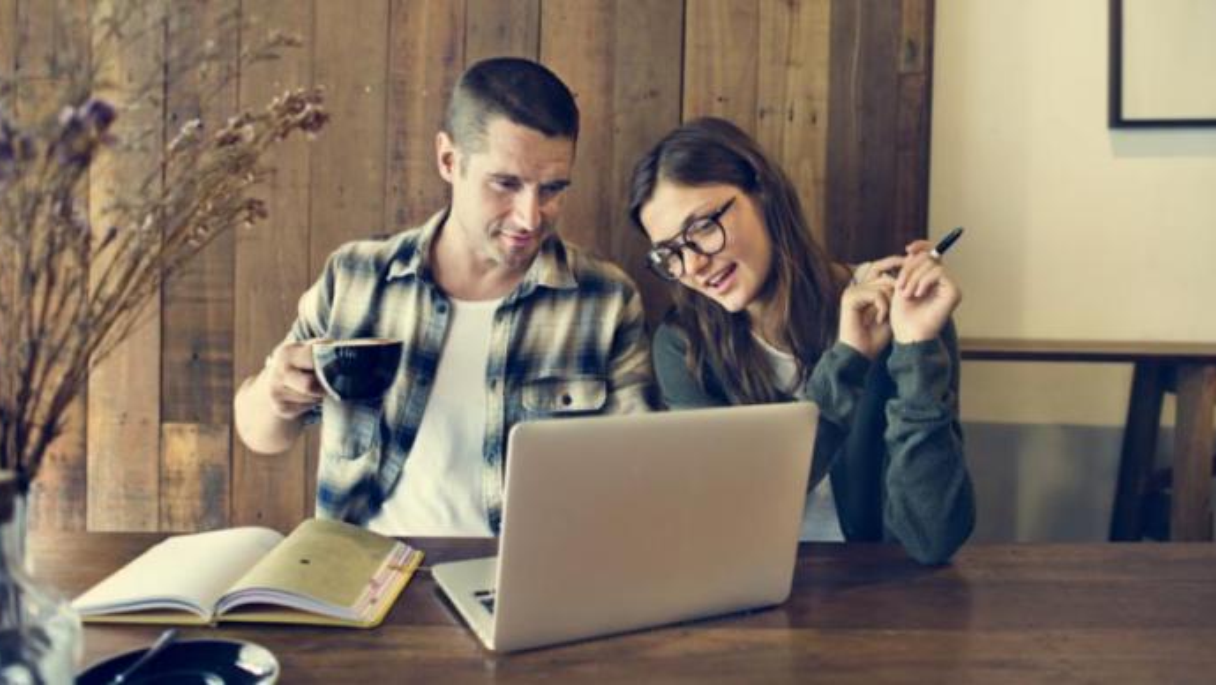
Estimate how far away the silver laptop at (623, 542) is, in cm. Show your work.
Edges: (431, 566), (797, 537)
True size ≈ 35.3 cm
Size in pixels = √((797 − 431)² + (566 − 537)²) = 367 px
Focal length ≈ 1110 px
Depth = focal length × true size / size in pixels = 1110 × 35.3 / 367 = 106.8 cm
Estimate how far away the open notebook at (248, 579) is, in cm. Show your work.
Edges: (96, 583), (405, 587)
True size ≈ 32.2 cm
Size in pixels = √((405 − 96)² + (587 − 583)²) = 309 px
Depth = focal length × true size / size in pixels = 1110 × 32.2 / 309 = 115.7 cm
